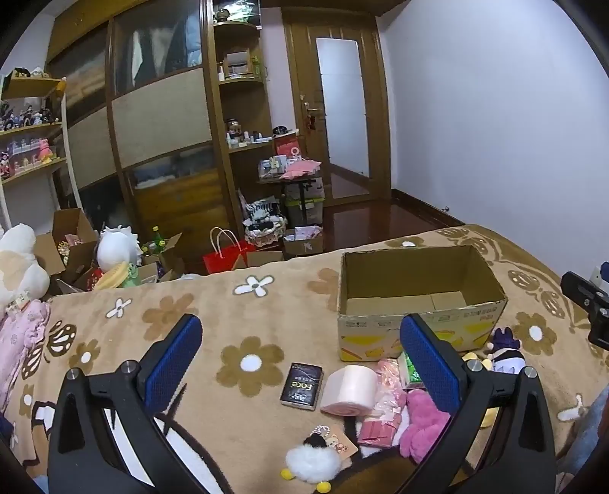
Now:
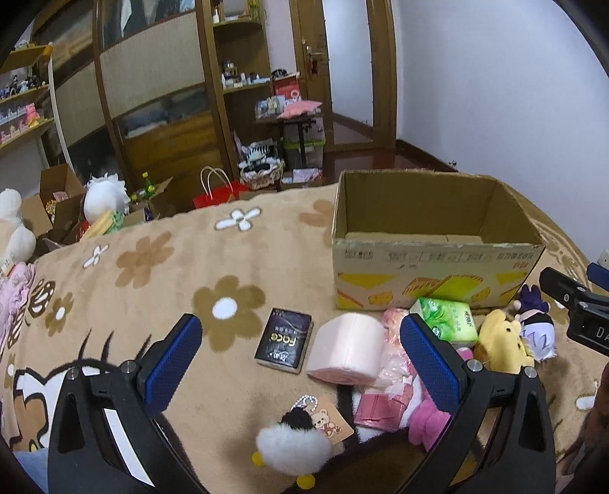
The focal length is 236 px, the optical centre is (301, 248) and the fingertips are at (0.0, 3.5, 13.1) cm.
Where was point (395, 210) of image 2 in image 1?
[386, 280]
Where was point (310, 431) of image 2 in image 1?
[326, 448]
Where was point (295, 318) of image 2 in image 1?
[310, 369]
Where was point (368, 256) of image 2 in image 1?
[363, 325]
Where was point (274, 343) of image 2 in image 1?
[294, 388]
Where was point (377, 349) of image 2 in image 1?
[372, 390]
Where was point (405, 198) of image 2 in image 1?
[394, 270]
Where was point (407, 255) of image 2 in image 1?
[391, 323]
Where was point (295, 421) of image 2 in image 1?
[314, 442]
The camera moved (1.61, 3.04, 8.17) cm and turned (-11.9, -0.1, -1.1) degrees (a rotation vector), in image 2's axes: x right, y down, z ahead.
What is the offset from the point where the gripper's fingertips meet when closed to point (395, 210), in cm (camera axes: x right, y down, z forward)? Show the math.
In image 1: (386, 280)
Lens distortion: too large to triangulate
Estimated depth ≈ 31.8 cm
Right of the camera ≈ 13.6 cm
Down from the camera ≈ -5.4 cm
From the fingertips = (right, down, depth) − fingertips = (13.6, -5.4, 31.8) − (0.0, 3.5, 13.1) = (13.6, -8.9, 18.7) cm
Would closing now pinch that exact spot? no
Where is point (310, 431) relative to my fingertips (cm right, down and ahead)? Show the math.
In image 1: (326, 448)
Lens distortion: too large to triangulate
Estimated depth ≈ 14.8 cm
Right of the camera ≈ 0.8 cm
Down from the camera ≈ 14.9 cm
From the fingertips = (right, down, depth) − fingertips = (0.8, 14.9, 14.8) − (0.0, 3.5, 13.1) = (0.8, 11.4, 1.7) cm
Would closing now pinch that exact spot? no
